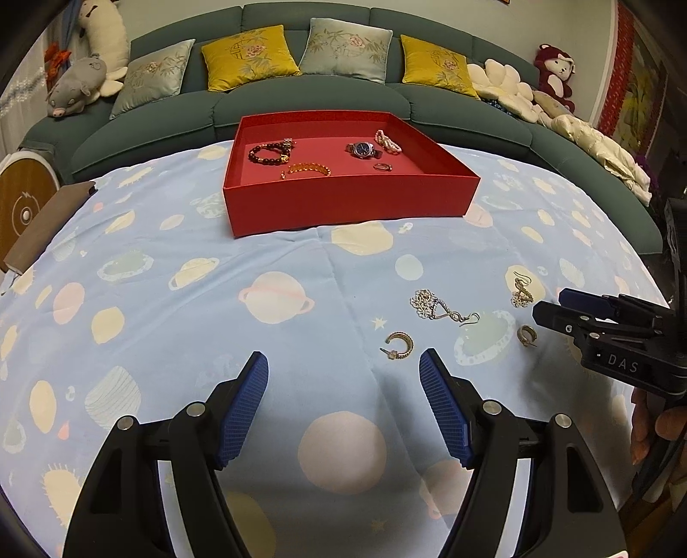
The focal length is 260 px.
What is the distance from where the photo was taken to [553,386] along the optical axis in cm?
14.7

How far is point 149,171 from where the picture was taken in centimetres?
29.5

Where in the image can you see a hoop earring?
(399, 344)

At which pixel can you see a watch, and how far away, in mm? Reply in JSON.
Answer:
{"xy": [363, 150], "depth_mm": 328}

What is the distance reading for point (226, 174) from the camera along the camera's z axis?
0.190m

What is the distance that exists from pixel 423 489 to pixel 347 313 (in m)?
0.122

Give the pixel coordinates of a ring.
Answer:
(382, 167)

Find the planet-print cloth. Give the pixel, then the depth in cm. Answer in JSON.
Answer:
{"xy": [172, 301], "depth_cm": 16.9}

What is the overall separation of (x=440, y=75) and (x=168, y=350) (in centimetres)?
148.6

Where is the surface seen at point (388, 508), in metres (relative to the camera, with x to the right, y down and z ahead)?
(0.023, 0.114, 0.101)

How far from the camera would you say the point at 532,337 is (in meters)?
0.175

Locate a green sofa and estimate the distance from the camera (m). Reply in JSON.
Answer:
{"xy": [309, 103], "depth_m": 0.731}

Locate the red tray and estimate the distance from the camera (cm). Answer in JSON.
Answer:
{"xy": [344, 202], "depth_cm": 21.7}

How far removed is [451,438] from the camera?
0.252ft

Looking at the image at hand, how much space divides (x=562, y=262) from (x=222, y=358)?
0.360 meters

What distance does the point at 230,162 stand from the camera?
0.691 ft

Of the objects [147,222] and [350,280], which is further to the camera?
[147,222]

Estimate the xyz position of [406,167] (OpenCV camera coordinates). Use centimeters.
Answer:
(8.4, -16.5, 33.0)

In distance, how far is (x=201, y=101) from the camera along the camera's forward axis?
685 mm

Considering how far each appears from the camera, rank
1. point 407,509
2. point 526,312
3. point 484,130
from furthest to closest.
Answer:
point 484,130 → point 526,312 → point 407,509

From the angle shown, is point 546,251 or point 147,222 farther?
point 546,251

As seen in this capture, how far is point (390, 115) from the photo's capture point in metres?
0.363

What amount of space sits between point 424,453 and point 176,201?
0.330 meters
